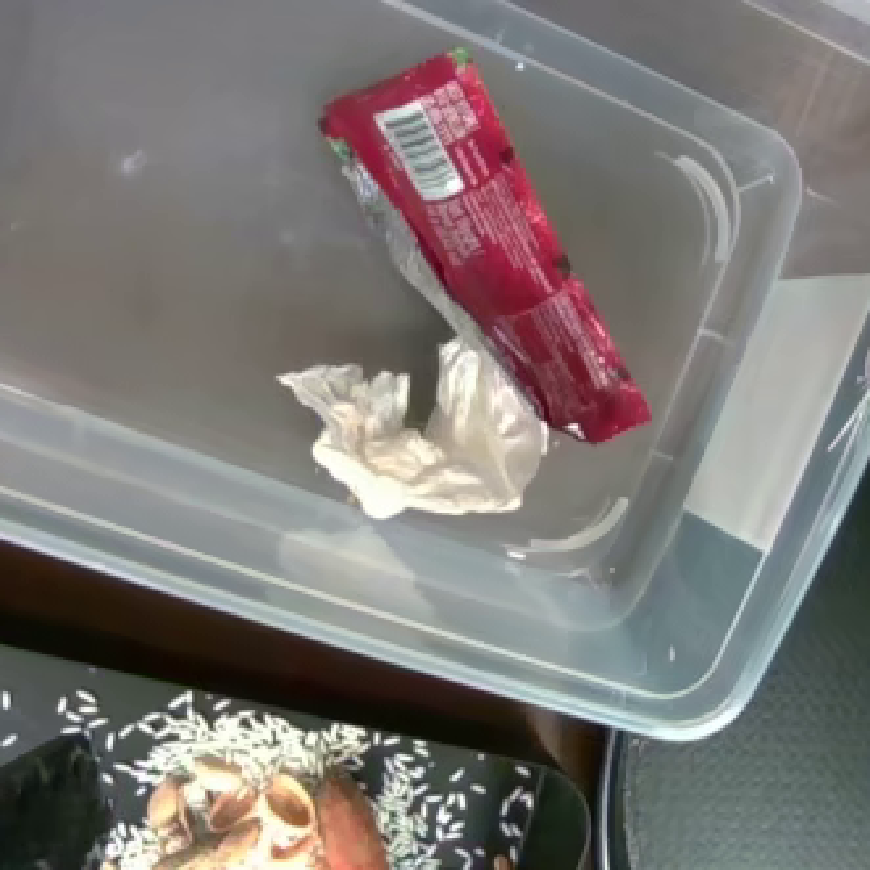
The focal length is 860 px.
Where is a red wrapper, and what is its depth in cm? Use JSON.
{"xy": [416, 127], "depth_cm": 27.0}
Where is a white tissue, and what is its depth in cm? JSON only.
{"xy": [453, 471], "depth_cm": 27.2}
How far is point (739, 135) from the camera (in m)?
0.30
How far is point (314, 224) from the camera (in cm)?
28.8
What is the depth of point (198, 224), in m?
0.28
